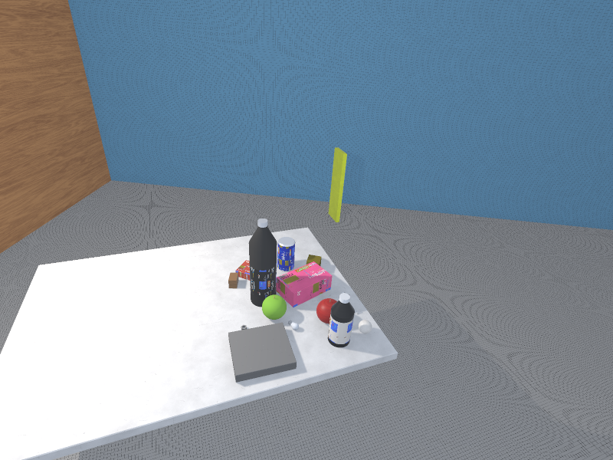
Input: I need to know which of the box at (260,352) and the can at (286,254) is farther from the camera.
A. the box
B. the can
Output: B. the can
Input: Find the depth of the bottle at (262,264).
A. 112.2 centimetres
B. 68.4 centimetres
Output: A. 112.2 centimetres
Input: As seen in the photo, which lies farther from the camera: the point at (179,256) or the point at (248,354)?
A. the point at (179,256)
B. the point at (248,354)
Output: A. the point at (179,256)
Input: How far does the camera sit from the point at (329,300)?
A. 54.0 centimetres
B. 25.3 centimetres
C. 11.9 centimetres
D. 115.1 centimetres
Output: D. 115.1 centimetres
